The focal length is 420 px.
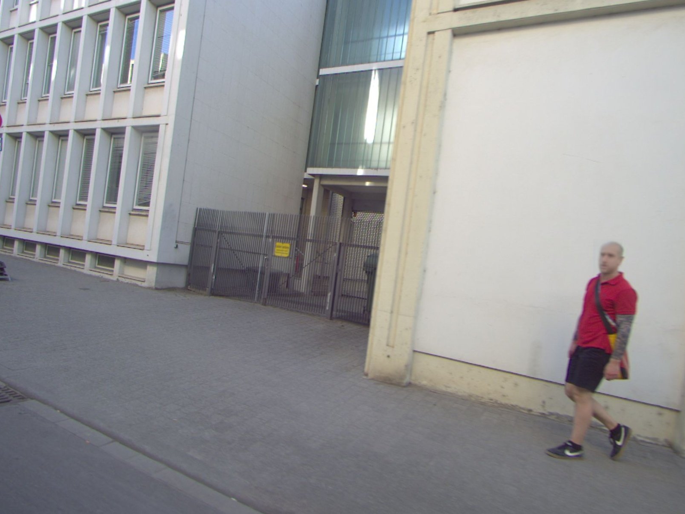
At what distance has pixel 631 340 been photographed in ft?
11.1

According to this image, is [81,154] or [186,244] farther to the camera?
[81,154]

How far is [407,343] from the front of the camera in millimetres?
5030

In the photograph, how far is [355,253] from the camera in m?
8.72

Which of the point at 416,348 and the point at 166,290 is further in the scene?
the point at 166,290

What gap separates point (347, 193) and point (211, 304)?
8.58 m

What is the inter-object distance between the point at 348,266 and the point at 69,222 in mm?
8849

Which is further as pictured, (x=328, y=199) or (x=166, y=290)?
(x=328, y=199)

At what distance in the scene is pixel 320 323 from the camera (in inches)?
334

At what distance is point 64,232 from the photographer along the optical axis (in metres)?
12.1

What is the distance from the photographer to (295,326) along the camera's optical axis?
26.3 ft

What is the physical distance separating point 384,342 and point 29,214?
44.1 ft

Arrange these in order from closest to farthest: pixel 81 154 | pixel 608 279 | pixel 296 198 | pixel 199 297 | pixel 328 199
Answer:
pixel 608 279 < pixel 199 297 < pixel 81 154 < pixel 296 198 < pixel 328 199

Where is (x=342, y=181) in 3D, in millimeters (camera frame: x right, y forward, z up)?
(-18, 14296, 2425)

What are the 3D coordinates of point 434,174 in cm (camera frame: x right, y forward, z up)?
(110, 510, 94)

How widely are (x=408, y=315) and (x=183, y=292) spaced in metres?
7.33

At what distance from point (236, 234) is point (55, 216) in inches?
218

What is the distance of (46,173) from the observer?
1268cm

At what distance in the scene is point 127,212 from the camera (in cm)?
1096

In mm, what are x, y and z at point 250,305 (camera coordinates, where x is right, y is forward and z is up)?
(-2133, 9656, -1068)

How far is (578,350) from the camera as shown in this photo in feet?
12.7

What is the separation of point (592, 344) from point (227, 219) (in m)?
10.2

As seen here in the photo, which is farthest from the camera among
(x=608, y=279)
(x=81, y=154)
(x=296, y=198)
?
(x=296, y=198)
